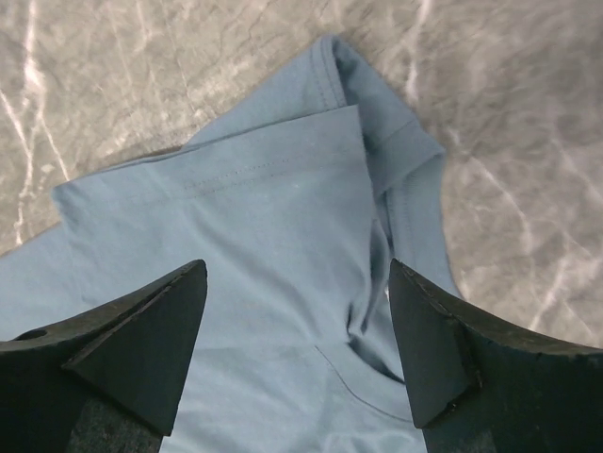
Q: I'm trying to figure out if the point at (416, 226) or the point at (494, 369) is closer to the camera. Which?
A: The point at (494, 369)
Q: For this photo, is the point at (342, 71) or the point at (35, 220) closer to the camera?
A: The point at (342, 71)
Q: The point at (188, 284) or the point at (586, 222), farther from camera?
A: The point at (586, 222)
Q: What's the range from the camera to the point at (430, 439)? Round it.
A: 10 centimeters
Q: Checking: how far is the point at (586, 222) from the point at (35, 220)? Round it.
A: 34 centimeters
